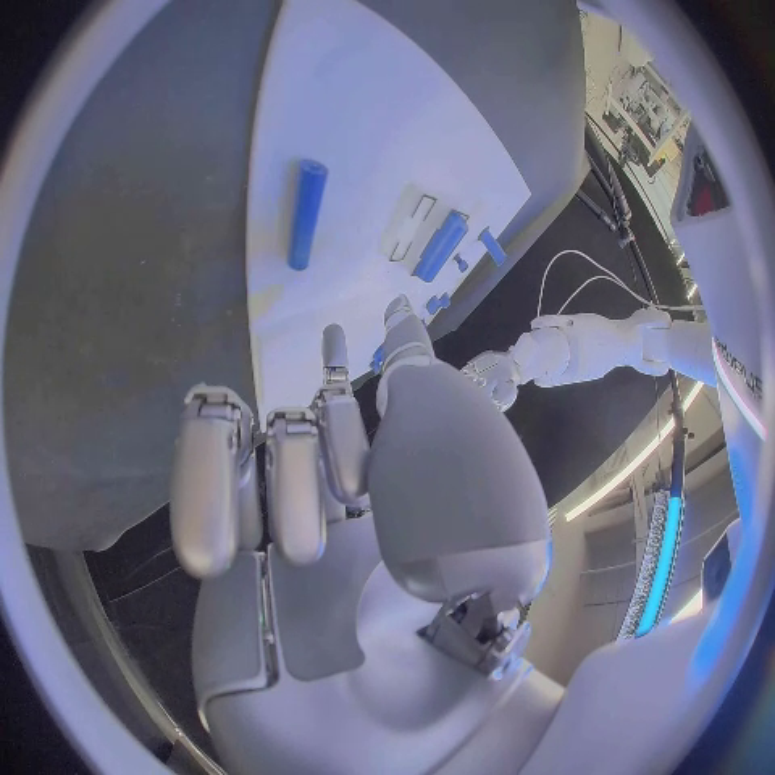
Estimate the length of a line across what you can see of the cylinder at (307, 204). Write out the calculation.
Real size ≈ 5.1 cm
Endpoints: (298, 270), (314, 160)
Size in the image = √((314 - 298)² + (270 - 160)²) = 111 px
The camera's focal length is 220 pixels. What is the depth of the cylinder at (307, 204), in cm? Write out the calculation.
Distance from the camera = focal length × real size / size in the image = 220 × 5.1 / 111 = 10.1 cm
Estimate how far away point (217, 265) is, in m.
0.096
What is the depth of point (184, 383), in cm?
13.5
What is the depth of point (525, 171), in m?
0.196
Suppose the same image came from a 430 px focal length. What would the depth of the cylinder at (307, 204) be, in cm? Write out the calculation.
Distance from the camera = focal length × real size / size in the image = 430 × 5.1 / 111 = 19.8 cm
